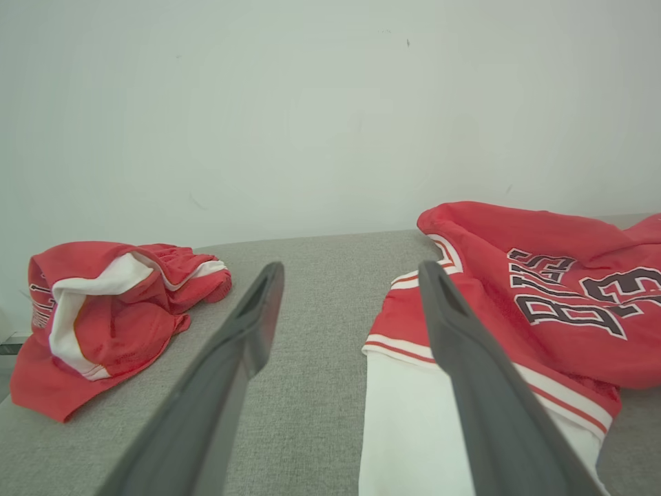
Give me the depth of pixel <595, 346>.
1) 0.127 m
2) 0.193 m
2) 0.193 m
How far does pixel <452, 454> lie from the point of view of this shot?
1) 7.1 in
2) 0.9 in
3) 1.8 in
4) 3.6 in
1) 7.1 in
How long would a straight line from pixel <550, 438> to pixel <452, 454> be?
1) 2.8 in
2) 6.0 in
2) 6.0 in
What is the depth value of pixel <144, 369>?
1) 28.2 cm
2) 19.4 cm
1) 28.2 cm
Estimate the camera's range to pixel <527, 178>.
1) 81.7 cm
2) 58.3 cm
2) 58.3 cm
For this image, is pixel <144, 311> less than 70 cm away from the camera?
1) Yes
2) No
1) Yes
